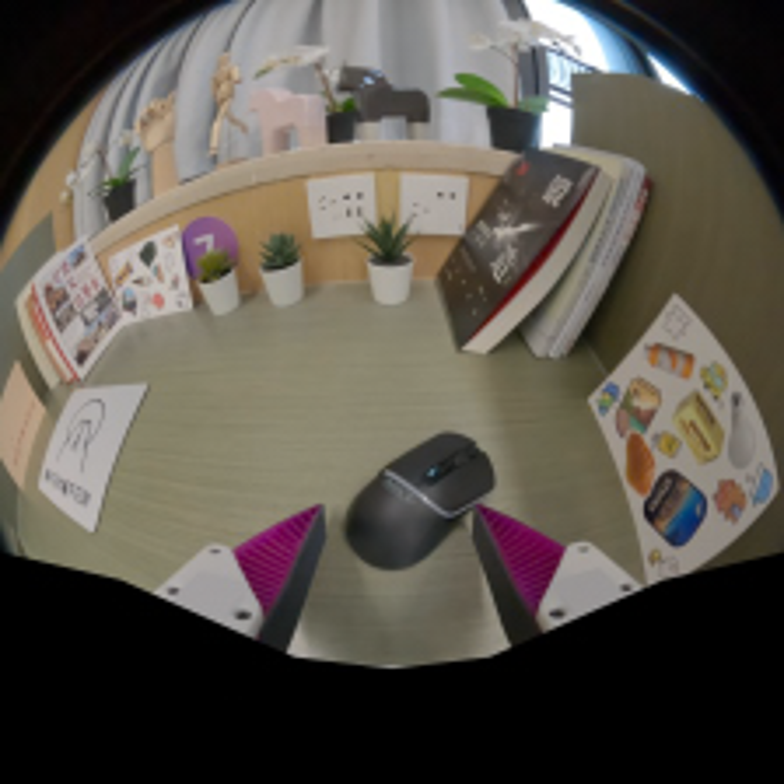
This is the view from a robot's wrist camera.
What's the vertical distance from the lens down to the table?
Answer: The camera is at 20.3 cm.
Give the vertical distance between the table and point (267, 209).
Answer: It's 12.7 cm up.
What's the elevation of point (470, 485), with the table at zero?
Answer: It's 2.2 cm up.
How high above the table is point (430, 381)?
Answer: It's 0.0 cm up.
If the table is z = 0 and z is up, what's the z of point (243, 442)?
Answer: Its height is 0.0 cm.
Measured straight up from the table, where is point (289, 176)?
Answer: Its height is 17.1 cm.
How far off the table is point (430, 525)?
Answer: It's 2.4 cm up.
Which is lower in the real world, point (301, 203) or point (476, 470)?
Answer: It's point (476, 470).
